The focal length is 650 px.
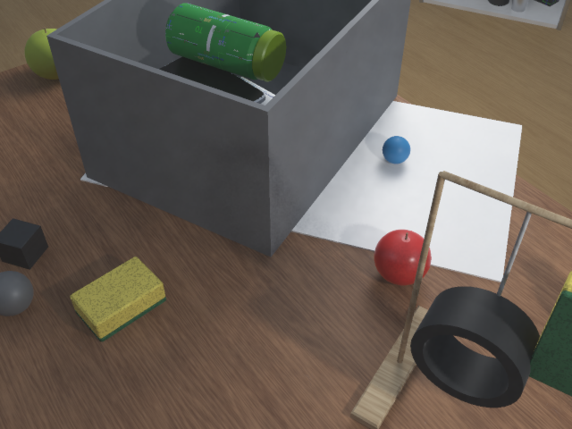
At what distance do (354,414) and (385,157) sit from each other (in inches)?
15.65

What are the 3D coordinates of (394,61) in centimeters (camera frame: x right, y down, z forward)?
(16.3, -22.9, 97.6)

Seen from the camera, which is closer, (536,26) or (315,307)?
(315,307)

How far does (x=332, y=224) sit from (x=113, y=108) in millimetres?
310

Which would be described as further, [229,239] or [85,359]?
[229,239]

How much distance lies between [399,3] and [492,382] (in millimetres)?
545

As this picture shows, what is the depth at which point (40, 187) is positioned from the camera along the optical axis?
0.903 metres

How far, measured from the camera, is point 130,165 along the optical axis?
2.755 feet

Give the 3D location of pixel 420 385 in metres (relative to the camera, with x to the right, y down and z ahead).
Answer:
(0.141, 0.180, 0.685)

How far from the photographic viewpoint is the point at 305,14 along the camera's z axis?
103.7 cm

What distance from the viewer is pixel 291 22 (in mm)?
1060

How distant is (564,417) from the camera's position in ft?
2.164

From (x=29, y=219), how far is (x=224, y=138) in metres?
0.320

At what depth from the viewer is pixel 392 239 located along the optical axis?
0.749 m

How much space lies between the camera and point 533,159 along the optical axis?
199.0cm

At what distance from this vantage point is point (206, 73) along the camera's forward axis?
835 millimetres

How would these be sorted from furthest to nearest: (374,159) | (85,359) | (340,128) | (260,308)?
(374,159) → (340,128) → (260,308) → (85,359)
